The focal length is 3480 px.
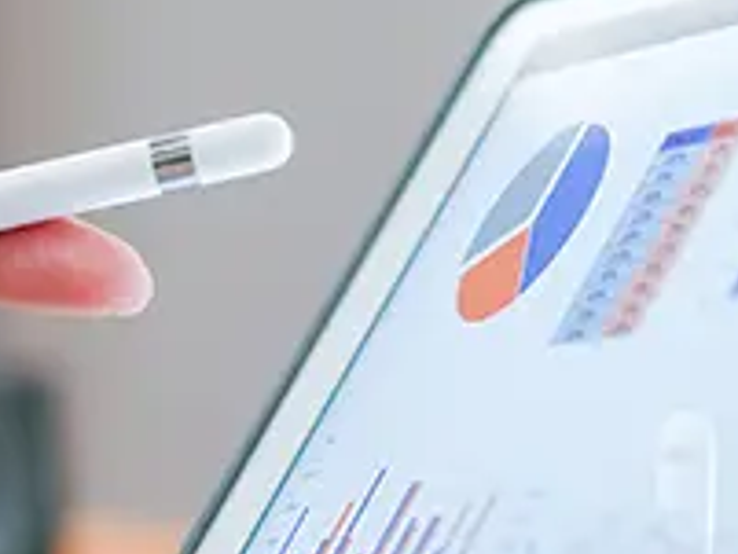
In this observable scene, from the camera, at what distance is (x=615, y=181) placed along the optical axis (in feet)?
2.24

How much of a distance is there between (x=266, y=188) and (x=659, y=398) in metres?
2.88

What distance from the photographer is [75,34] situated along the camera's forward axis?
12.1 ft

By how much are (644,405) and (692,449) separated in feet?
0.08

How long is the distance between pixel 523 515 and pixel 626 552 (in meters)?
0.04

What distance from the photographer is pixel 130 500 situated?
364cm

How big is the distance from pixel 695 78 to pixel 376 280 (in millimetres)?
112

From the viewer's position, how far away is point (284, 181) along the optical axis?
3.48 meters

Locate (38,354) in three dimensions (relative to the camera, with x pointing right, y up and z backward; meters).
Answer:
(-0.35, -0.08, -3.67)

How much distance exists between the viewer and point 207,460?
3.50 metres

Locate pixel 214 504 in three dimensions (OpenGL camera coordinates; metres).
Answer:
(-0.03, -0.05, -0.78)

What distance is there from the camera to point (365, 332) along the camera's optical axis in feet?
2.47

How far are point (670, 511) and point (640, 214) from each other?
9cm

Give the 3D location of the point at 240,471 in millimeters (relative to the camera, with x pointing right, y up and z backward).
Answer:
(-28, -43, -771)

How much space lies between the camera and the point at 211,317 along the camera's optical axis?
353 centimetres

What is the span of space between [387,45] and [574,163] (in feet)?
8.85

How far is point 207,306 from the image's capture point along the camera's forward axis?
354 centimetres

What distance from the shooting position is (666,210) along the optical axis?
651mm
